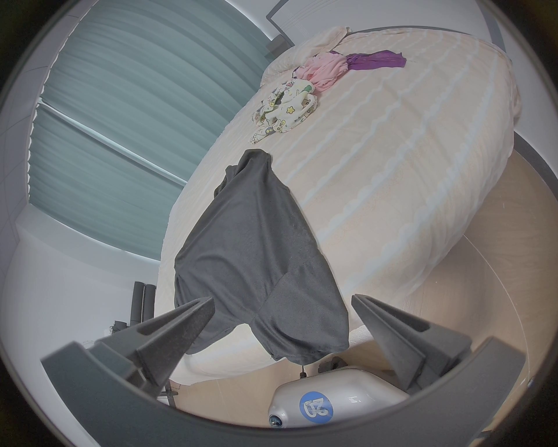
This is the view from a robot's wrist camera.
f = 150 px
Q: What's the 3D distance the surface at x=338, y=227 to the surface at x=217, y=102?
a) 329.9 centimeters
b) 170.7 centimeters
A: b)
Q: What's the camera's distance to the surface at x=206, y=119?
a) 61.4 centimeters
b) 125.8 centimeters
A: b)
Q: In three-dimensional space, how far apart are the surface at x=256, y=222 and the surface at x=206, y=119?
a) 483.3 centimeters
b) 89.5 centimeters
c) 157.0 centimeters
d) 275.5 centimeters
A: c)
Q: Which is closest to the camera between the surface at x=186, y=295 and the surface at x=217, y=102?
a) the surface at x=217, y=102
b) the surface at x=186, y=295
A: b)
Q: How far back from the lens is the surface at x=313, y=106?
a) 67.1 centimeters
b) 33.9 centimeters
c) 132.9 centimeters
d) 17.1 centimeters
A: b)
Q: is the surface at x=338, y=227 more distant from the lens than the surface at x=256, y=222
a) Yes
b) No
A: b)
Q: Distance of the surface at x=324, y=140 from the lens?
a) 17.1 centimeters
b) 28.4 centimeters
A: b)
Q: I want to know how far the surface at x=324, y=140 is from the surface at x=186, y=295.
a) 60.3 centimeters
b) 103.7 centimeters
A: a)
